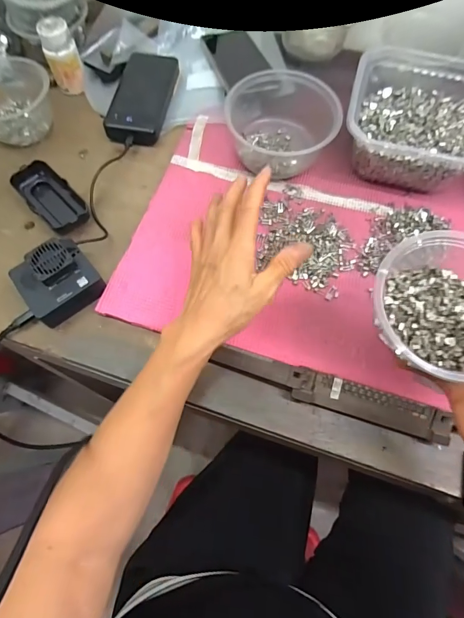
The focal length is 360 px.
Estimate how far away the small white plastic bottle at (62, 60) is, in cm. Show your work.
Edge pixels: (47, 16), (78, 95)
Real size ≈ 11.8 cm
Size in the image = sqrt((78 - 47)^2 + (95 - 16)^2) = 85 px
Depth = focal length * real size / size in the image = 360 * 11.8 / 85 = 50.0 cm
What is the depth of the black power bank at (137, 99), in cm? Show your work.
Edge pixels: (154, 54), (124, 143)
Real size ≈ 13.4 cm
Size in the image = sqrt((154 - 124)^2 + (143 - 54)^2) = 94 px
Depth = focal length * real size / size in the image = 360 * 13.4 / 94 = 51.3 cm
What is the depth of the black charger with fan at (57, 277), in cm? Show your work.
Edge pixels: (24, 302), (87, 259)
Real size ≈ 8.3 cm
Size in the image = sqrt((87 - 24)^2 + (302 - 259)^2) = 76 px
Depth = focal length * real size / size in the image = 360 * 8.3 / 76 = 39.3 cm
